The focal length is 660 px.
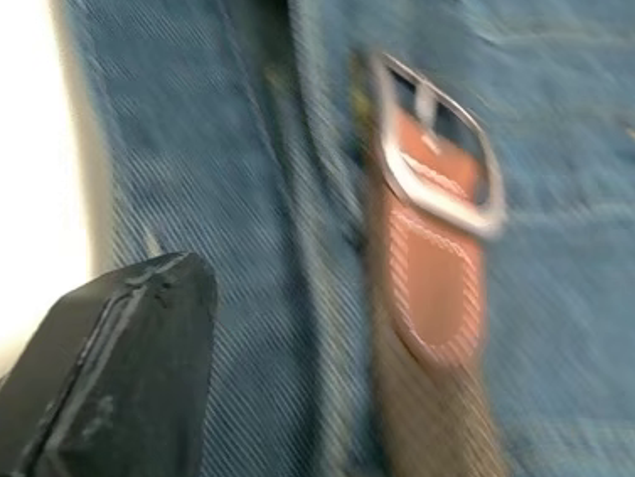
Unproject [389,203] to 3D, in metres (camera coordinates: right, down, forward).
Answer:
(0.016, -0.008, 0.146)

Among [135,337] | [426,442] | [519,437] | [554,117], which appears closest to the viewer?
[135,337]

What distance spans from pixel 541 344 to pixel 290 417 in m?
0.077

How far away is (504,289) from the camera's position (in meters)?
0.170

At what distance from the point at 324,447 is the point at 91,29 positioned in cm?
11.1

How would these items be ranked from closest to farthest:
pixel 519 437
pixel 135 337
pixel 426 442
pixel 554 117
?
pixel 135 337
pixel 426 442
pixel 519 437
pixel 554 117

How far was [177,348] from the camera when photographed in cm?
8.4

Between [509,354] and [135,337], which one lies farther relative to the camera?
[509,354]

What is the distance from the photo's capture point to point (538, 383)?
0.525 feet

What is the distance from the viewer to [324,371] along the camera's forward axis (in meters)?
0.129

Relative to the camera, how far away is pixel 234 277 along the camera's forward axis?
134 millimetres

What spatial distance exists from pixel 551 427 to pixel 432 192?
0.063m

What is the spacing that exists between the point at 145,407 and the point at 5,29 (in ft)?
0.388

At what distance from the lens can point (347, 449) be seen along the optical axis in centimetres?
12.2

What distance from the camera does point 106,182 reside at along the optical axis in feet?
0.483

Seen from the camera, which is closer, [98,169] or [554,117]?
[98,169]

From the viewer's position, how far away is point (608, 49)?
10.32 inches

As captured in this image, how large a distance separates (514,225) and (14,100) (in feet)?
0.414

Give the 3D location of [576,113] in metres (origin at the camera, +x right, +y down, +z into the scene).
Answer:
(0.091, -0.044, 0.227)

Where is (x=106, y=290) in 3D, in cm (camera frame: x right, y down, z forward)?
(-2.3, 0.6, 7.7)

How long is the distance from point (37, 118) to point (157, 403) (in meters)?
0.095

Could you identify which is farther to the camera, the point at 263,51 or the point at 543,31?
the point at 543,31

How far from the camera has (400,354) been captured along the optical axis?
0.131 m
